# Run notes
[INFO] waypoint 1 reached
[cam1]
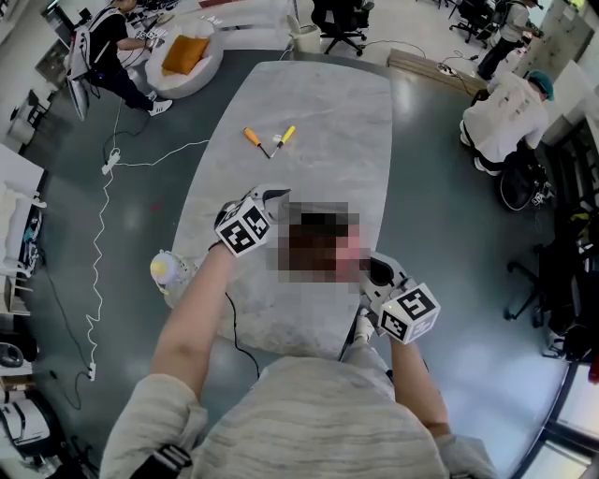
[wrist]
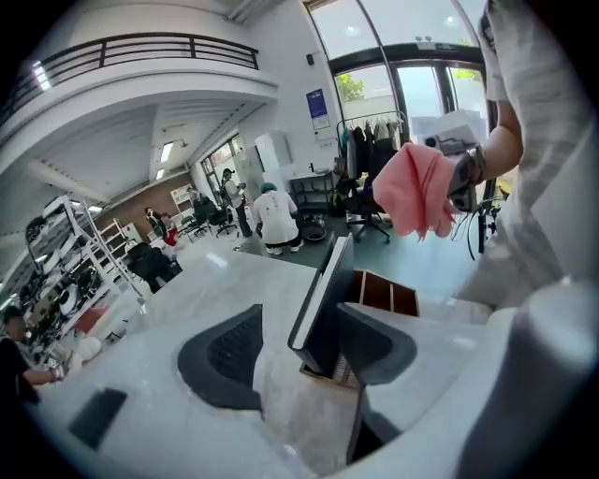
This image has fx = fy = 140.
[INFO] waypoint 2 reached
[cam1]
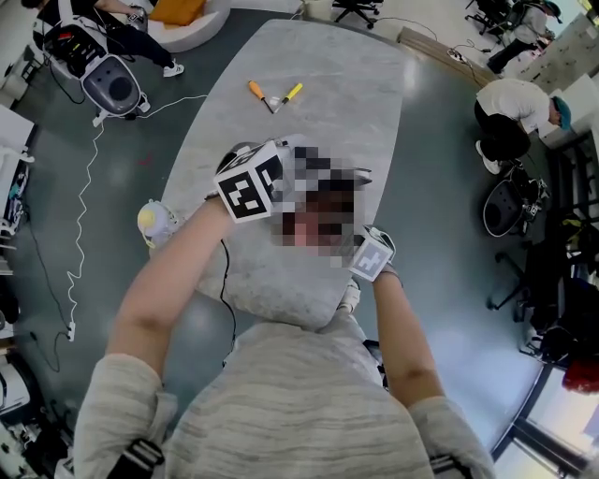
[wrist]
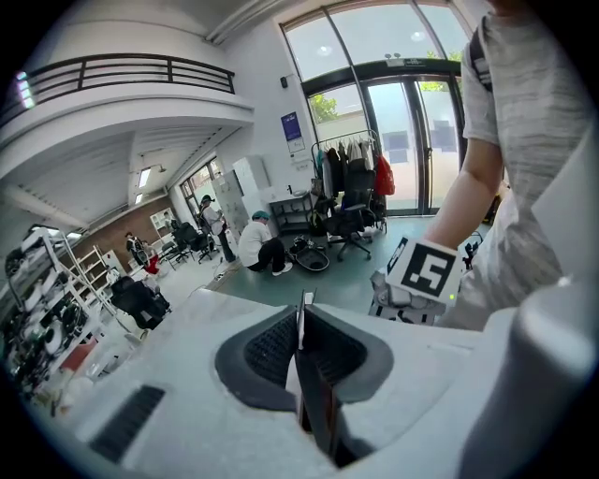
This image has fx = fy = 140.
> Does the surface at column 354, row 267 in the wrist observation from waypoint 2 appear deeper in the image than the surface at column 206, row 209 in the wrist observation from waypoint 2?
nope
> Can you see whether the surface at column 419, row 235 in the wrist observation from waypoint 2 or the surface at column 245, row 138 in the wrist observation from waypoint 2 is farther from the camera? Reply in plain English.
Of the surface at column 419, row 235 in the wrist observation from waypoint 2 and the surface at column 245, row 138 in the wrist observation from waypoint 2, the one with the larger depth is the surface at column 245, row 138 in the wrist observation from waypoint 2.
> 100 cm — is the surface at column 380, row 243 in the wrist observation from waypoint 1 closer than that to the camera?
nope
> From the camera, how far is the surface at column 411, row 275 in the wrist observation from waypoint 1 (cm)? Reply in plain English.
The range from the camera to the surface at column 411, row 275 in the wrist observation from waypoint 1 is 110 cm.
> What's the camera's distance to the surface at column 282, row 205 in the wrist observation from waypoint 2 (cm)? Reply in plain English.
The estimated depth of the surface at column 282, row 205 in the wrist observation from waypoint 2 from the camera is 285 cm.
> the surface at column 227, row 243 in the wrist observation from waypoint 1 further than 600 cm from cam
nope
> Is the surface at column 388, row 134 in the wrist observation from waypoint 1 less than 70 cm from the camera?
nope
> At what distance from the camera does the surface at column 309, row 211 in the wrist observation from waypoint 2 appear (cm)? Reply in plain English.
From the look of it, the surface at column 309, row 211 in the wrist observation from waypoint 2 is 264 cm from the camera.
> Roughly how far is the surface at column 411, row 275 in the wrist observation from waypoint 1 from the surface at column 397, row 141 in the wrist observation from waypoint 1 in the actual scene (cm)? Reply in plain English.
As the crow flies, the surface at column 411, row 275 in the wrist observation from waypoint 1 to the surface at column 397, row 141 in the wrist observation from waypoint 1 is 212 cm.
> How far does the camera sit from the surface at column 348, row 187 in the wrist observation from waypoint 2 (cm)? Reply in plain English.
The range from the camera to the surface at column 348, row 187 in the wrist observation from waypoint 2 is 192 cm.
